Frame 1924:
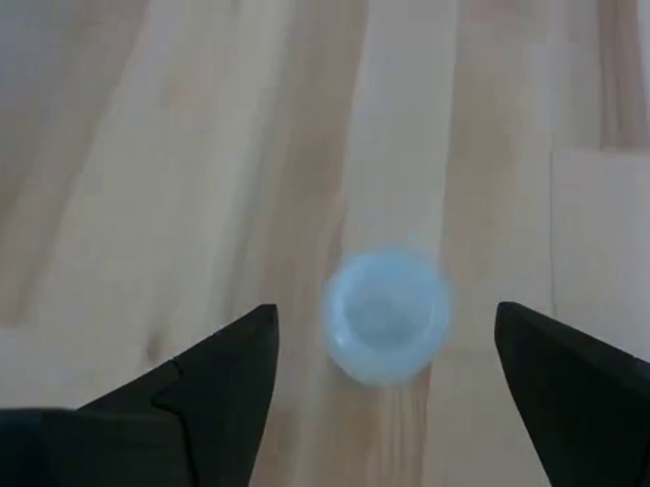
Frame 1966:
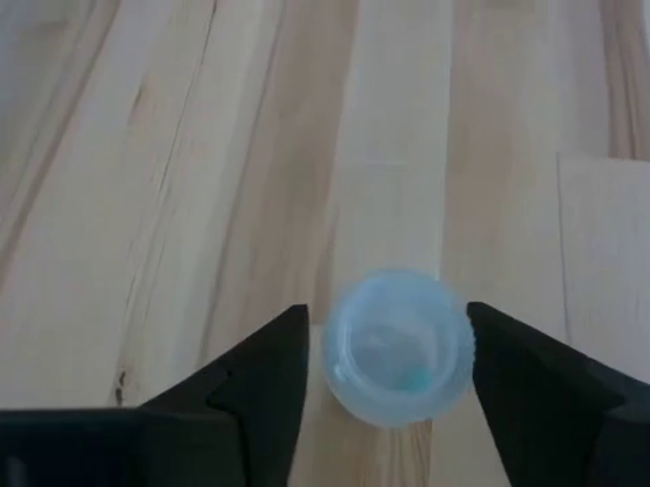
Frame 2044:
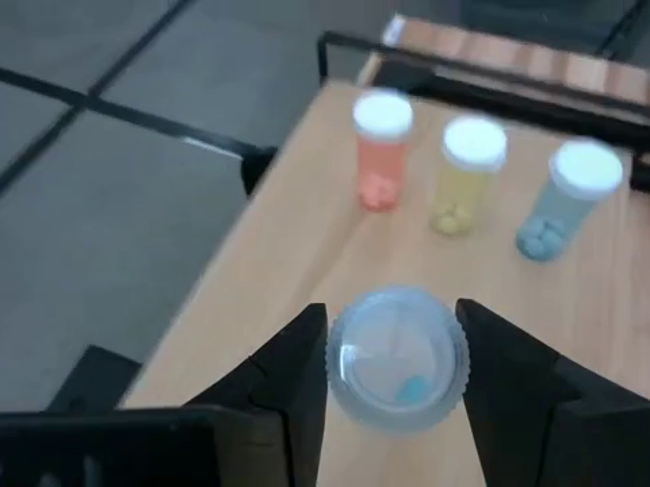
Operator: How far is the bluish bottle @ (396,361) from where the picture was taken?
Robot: about 0.089 meters
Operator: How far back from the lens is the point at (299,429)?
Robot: about 0.072 meters
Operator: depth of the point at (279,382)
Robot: about 0.067 meters
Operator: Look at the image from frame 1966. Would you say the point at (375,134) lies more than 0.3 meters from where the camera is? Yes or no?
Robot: no
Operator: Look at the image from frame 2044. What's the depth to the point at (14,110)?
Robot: about 1.616 meters
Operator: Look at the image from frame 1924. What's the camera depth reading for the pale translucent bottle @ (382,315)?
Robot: about 0.164 meters
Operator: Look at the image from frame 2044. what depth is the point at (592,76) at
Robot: about 0.482 meters
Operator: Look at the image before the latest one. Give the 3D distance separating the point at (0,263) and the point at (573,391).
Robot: about 0.189 meters
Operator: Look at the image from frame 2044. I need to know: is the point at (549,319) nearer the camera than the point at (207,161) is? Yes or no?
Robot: yes
